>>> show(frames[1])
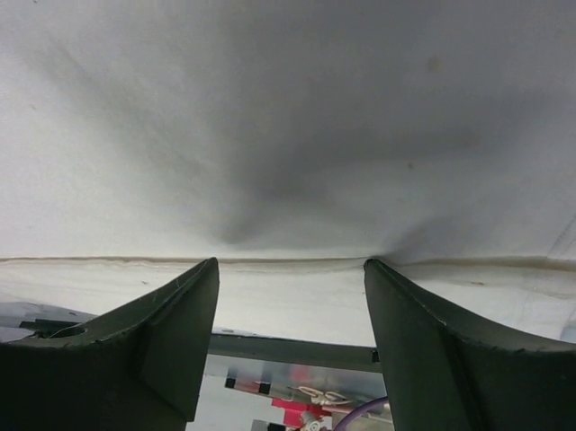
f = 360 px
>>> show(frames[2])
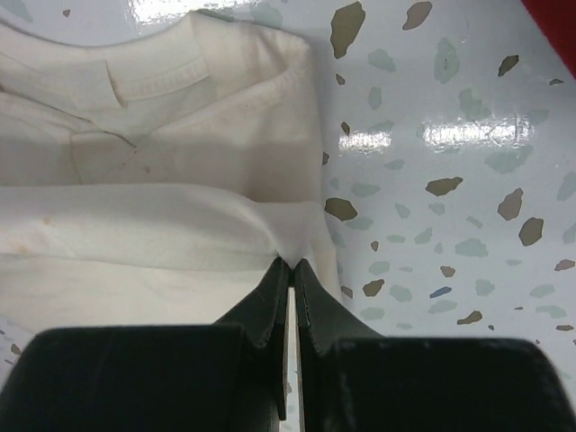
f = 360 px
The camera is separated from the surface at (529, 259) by 21.8 centimeters.
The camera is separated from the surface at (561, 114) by 17.0 centimeters.
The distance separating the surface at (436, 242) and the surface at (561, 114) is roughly 9.4 centimeters.
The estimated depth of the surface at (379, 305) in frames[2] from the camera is 26.7 centimeters.
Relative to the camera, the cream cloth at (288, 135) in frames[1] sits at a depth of 8.7 centimeters.
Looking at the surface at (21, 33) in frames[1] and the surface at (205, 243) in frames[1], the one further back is the surface at (205, 243) in frames[1].
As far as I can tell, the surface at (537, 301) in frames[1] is 15.7 centimeters from the camera.
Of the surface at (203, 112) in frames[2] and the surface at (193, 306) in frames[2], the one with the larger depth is the surface at (193, 306) in frames[2].
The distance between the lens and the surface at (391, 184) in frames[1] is 9.8 centimeters.
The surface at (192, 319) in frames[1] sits 10.9 centimeters from the camera.
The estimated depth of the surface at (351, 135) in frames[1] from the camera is 8.4 centimeters.
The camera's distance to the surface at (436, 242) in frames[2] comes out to 22.5 centimeters.
